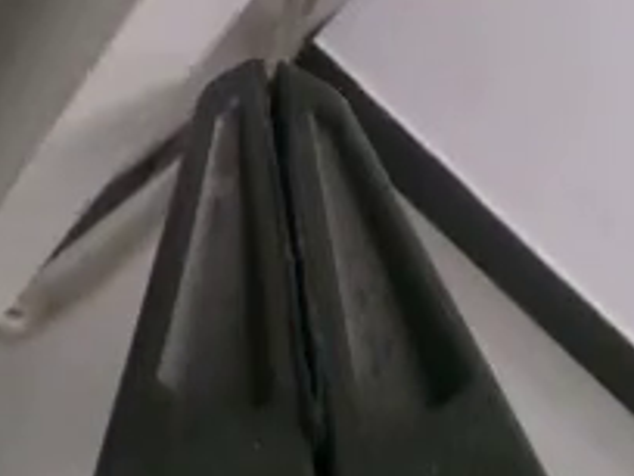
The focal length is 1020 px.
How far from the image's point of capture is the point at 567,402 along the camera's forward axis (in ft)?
4.24

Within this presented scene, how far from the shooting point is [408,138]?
1288 millimetres

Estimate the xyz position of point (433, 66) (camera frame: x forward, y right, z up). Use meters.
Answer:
(1.237, 0.136, 0.208)

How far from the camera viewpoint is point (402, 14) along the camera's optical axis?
1.22 m

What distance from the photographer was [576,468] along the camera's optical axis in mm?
1252

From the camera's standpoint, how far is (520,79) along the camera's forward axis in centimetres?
119.8

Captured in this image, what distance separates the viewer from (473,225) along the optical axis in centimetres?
129.9

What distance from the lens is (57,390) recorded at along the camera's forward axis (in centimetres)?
94.7

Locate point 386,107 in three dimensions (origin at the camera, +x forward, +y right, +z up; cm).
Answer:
(128.1, 8.3, 16.5)

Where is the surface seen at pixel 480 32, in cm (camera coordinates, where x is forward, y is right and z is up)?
(119.6, 18.5, 24.0)

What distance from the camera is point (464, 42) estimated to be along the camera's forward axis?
1208 millimetres

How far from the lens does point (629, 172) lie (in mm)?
1193
